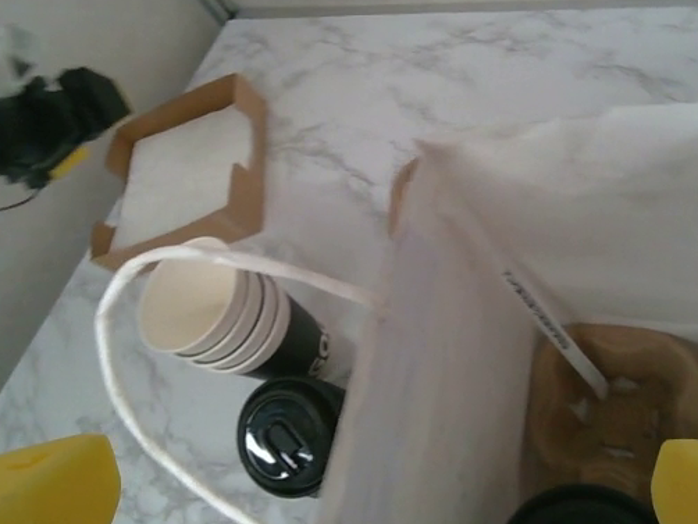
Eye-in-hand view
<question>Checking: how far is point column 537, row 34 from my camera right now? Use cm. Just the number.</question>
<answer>55.2</answer>
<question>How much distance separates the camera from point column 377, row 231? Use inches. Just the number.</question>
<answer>21.3</answer>
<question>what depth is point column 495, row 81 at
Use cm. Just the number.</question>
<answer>55.2</answer>
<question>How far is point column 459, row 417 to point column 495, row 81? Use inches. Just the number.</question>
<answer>16.0</answer>
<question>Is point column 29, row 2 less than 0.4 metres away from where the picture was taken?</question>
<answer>No.</answer>
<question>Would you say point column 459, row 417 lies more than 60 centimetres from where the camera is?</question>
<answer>No.</answer>
